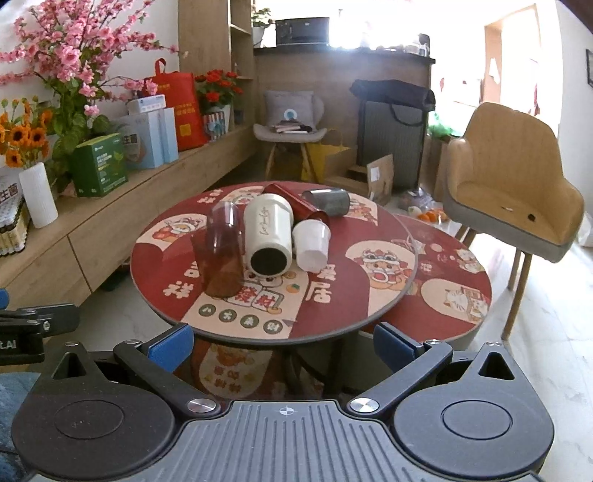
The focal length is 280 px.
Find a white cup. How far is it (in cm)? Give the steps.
Pixel: (311, 235)
Endpoints: (311, 219), (311, 272)
Size in the image = 272 - 219 = 53 px
True size: about 8.6 cm
Distance = focal length * true size / size in the image = 280 * 8.6 / 53 = 45.4 cm
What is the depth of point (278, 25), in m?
1.573
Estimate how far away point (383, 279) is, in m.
0.419
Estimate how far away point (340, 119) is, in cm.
182.5
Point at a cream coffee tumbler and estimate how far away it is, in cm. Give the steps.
Pixel: (268, 215)
Endpoints: (245, 235), (291, 235)
Size in the image = 291 - 245 = 46 px
True size: about 7.0 cm
Distance = focal length * true size / size in the image = 280 * 7.0 / 46 = 42.6 cm
